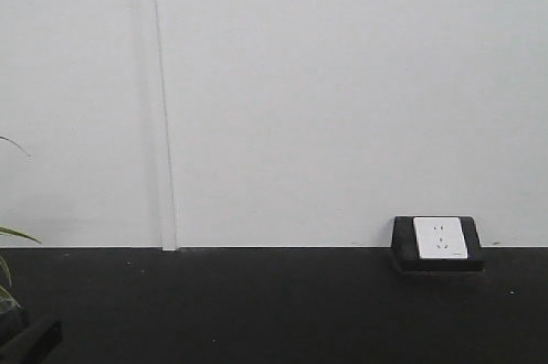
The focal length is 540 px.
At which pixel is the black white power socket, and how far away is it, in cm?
(418, 243), 98.9 cm
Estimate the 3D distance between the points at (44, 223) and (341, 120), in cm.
60.3
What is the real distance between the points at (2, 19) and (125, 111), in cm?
24.1
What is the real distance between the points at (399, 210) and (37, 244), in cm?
71.3
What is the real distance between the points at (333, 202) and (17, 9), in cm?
63.6
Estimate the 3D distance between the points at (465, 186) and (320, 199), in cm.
27.2
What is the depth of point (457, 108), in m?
0.963
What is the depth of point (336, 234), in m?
1.057
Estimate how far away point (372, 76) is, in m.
0.930
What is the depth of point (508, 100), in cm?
95.4
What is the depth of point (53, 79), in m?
0.943
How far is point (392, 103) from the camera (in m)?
0.947
